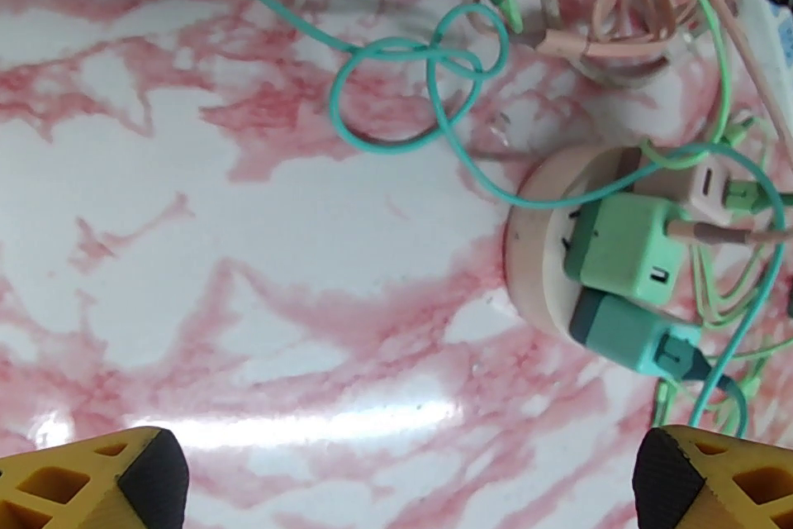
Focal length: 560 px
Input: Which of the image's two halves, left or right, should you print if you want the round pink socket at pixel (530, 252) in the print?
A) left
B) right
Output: B
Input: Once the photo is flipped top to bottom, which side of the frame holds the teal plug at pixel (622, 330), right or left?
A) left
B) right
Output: B
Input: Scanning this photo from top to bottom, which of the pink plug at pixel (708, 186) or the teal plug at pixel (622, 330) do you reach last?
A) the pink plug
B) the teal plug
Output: B
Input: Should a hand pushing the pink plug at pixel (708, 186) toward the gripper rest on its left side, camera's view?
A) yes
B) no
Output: B
